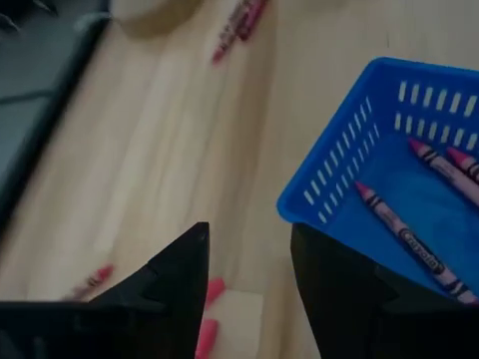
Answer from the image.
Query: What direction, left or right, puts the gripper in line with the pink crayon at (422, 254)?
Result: right
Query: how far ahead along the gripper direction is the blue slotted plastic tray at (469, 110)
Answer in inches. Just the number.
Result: 3.1
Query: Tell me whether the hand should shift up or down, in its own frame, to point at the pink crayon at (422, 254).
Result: down
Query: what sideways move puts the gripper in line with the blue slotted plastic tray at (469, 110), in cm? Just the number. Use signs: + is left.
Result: -12.0
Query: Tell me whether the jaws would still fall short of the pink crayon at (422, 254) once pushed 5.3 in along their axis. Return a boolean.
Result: false
